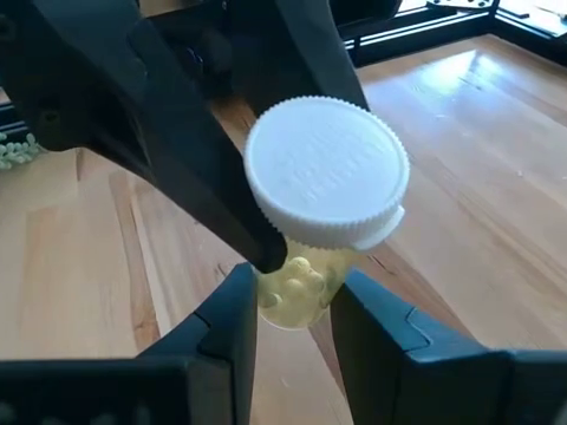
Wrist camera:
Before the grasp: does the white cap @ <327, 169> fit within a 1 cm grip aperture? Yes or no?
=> no
